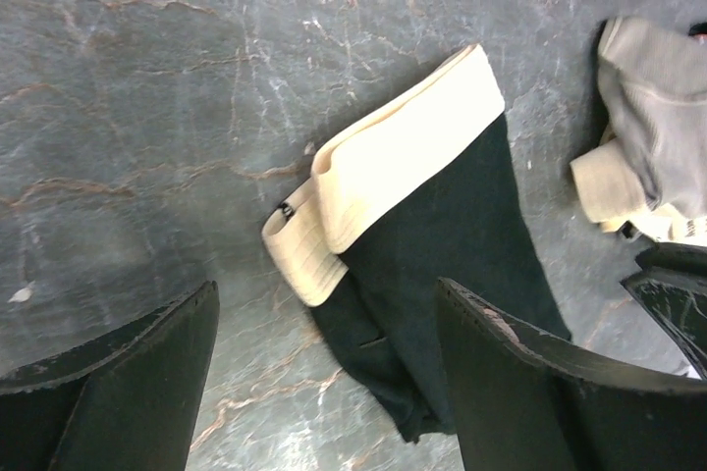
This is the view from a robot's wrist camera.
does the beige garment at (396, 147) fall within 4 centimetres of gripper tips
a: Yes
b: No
b
